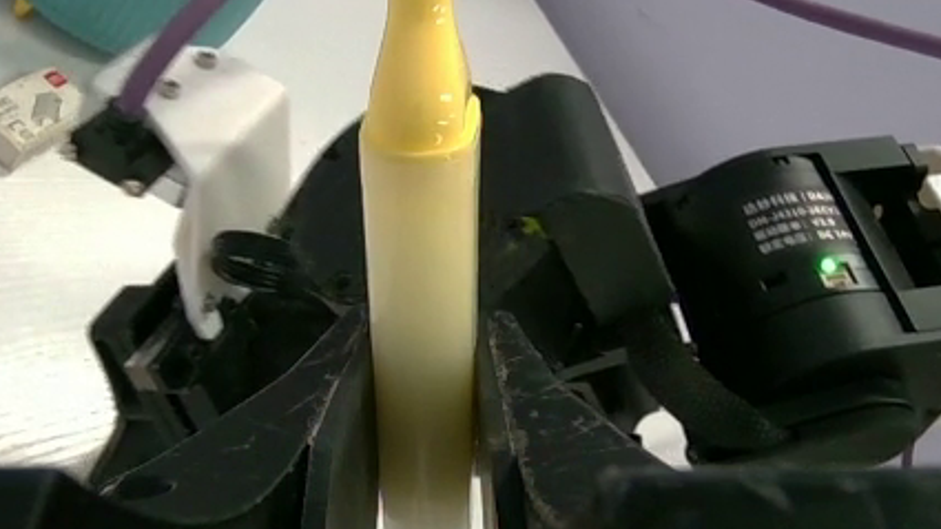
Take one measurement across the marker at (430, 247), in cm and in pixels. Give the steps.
True size ~ 1.4 cm
Opposite edges: (366, 247), (477, 247)
Size in pixels = 477 - 366 = 111 px
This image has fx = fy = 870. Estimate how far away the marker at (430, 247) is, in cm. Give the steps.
Depth = focal length * true size / size in pixels = 870 * 1.4 / 111 = 11.0 cm
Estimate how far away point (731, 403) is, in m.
0.198
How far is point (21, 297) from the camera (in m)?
0.349
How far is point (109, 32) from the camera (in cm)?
42.3
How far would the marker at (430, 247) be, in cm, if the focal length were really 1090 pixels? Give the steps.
Depth = focal length * true size / size in pixels = 1090 * 1.4 / 111 = 13.7 cm
